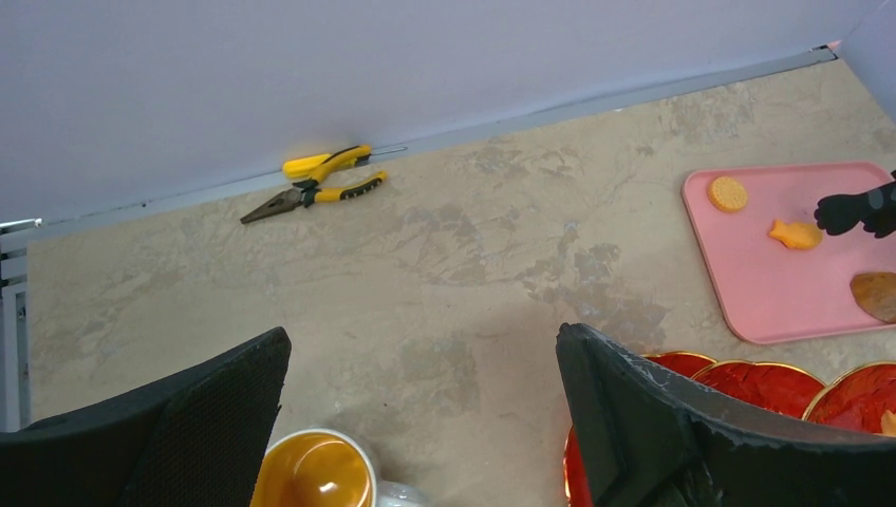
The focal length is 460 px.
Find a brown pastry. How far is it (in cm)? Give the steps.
Pixel: (874, 296)
Edges: (873, 271), (873, 317)
Size in pixels = 317 − 271 = 46 px
Physical size ≈ 5.6 cm
Depth = focal length × physical size / size in pixels = 460 × 5.6 / 46 = 56.0 cm
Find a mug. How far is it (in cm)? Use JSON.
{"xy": [313, 470], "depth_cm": 39.6}
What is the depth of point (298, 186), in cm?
49.7
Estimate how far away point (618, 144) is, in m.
0.582
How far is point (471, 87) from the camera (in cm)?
52.4
